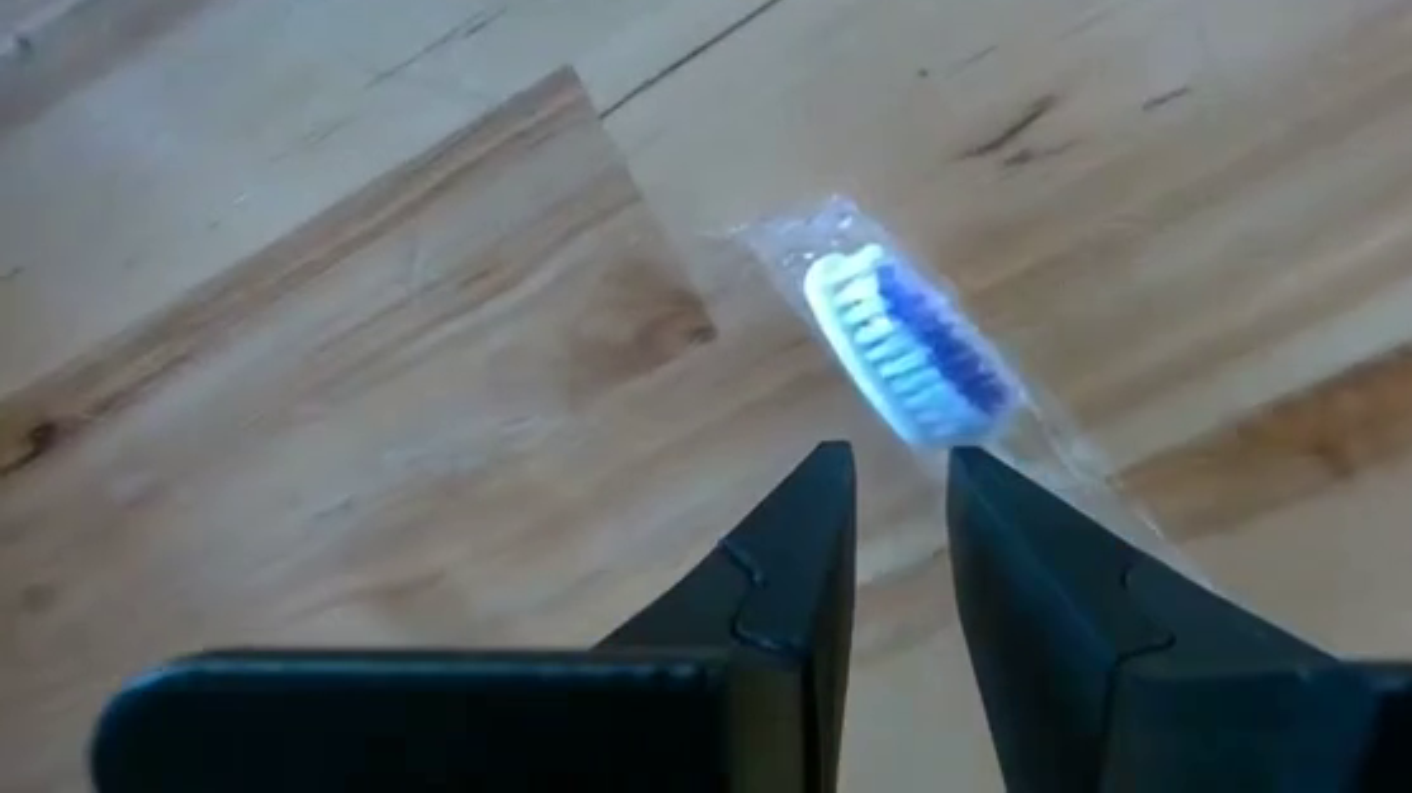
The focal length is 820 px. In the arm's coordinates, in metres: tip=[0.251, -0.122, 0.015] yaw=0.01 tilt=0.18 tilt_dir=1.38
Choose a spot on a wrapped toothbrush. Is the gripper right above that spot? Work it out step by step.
Wrapped toothbrush: at (906, 355)
Spot straight below the gripper: (878, 449)
Gap right in the image ≈ 0.002 m
Gap up in the image ≈ 0.017 m
Image right, in the arm's axes = (cos(yaw), sin(yaw)) = (cos(0.01), sin(0.01)) = (1.000, 0.010)
Image up, in the arm's axes = (-sin(yaw), cos(yaw)) = (-0.010, 1.000)
Move = gap right × image right + gap up × image up = 0.002 × (1.000, 0.010) + 0.017 × (-0.010, 1.000) = (0.002, 0.017) m
Target = tip + move = (0.251, -0.122) + (0.002, 0.017) = (0.253, -0.105) m
Distance to move = √(0.002² + 0.017²) = 0.017 m
Lined up (within 0.02 m)? 0.017 < 0.02, so yes
